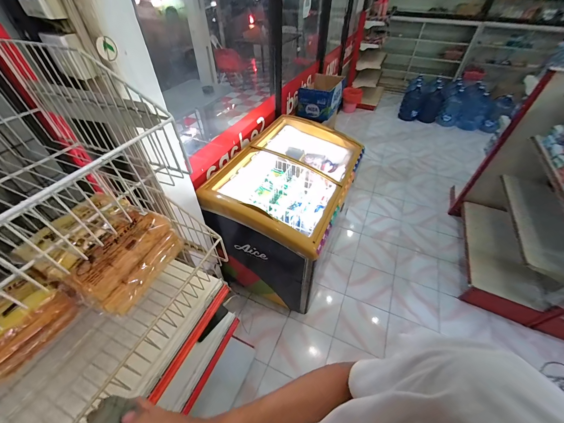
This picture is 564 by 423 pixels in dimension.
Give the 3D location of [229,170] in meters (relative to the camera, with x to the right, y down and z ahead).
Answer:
(-0.278, -0.217, 1.255)

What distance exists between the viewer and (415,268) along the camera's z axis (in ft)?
5.78

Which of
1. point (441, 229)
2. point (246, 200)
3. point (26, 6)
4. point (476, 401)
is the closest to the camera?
point (476, 401)

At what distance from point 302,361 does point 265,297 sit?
408 mm

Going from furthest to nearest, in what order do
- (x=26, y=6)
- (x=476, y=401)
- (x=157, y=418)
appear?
1. (x=26, y=6)
2. (x=157, y=418)
3. (x=476, y=401)

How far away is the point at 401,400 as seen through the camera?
22.4cm

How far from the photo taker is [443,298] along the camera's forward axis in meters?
1.59

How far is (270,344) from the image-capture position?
1369 millimetres

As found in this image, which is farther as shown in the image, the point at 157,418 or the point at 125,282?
the point at 125,282

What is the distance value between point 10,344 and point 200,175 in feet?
2.76

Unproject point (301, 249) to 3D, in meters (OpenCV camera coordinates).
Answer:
(0.085, 0.163, 1.027)

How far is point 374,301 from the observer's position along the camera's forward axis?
162.3cm

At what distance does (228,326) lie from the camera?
3.230ft

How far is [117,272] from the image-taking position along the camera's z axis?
519 millimetres

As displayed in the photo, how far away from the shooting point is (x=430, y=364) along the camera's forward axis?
0.24m

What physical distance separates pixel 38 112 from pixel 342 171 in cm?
125.5

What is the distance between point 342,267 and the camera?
69.27 inches

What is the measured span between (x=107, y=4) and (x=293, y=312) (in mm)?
1535

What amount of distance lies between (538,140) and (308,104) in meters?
1.61

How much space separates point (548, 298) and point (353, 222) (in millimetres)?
1155

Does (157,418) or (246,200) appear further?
(246,200)

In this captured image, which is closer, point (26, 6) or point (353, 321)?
point (26, 6)

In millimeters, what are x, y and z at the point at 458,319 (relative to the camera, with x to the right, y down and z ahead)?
(1137, 697, 1529)
